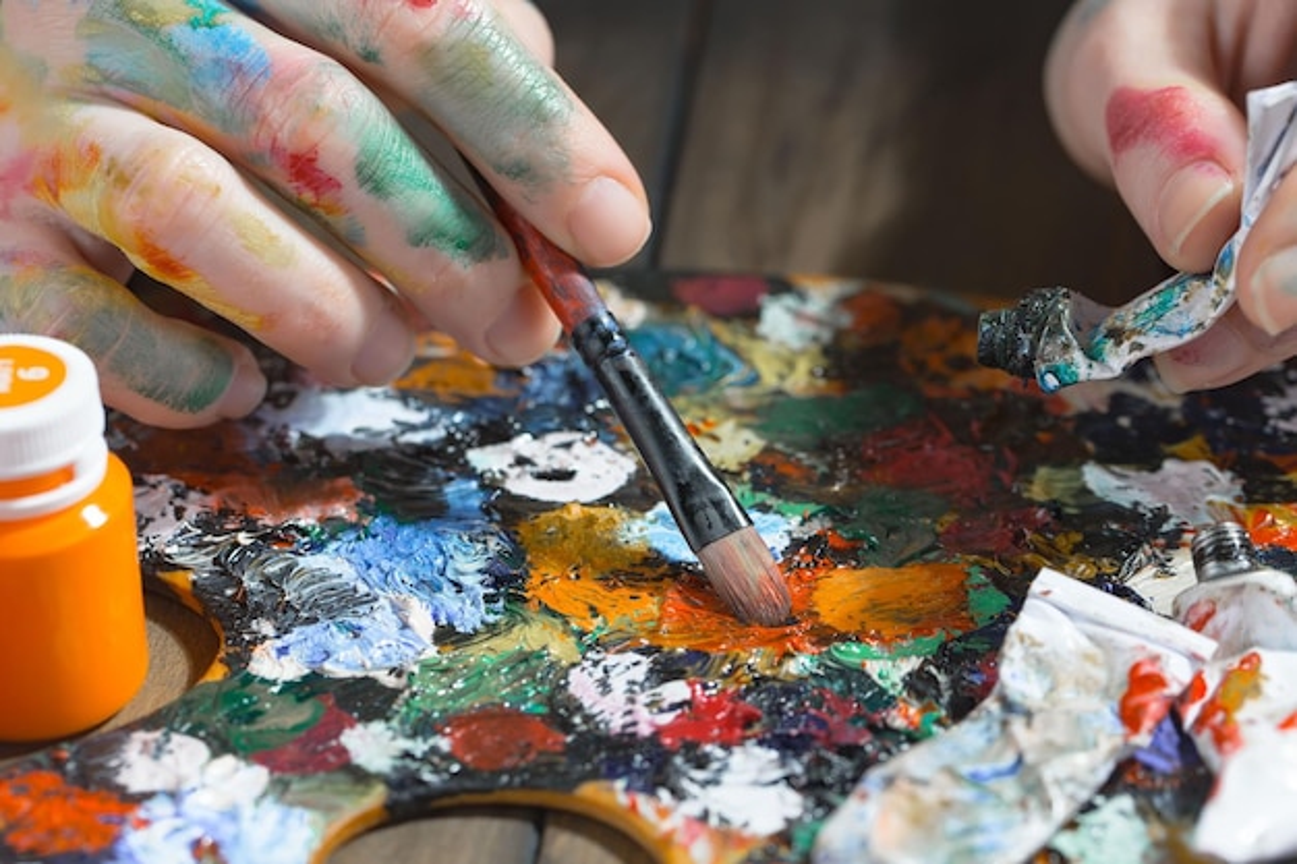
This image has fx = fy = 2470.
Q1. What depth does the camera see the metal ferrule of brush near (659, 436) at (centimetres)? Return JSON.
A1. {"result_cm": 38.2}

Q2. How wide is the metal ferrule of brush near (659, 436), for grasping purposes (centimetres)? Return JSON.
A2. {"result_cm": 0.8}

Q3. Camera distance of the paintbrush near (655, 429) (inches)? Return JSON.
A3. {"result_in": 15.0}

